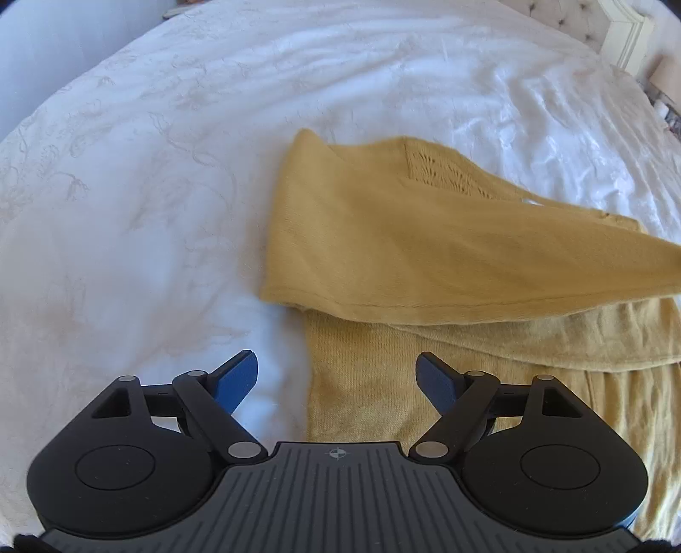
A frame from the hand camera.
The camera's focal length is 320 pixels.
depth from camera for pixel (261, 225)
Use inches. Digits only.
Answer: 8.6
What's the spatial distance between pixel (333, 20) and pixel (166, 137) in inches? Digits only.
Answer: 18.2
Which is closer to where the photo was taken from, the white bedspread @ (128, 234) or pixel (475, 90)?
Answer: white bedspread @ (128, 234)
Pixel (356, 61) is how far from the white bedspread @ (128, 234) in inches? Digits only.
Answer: 14.6
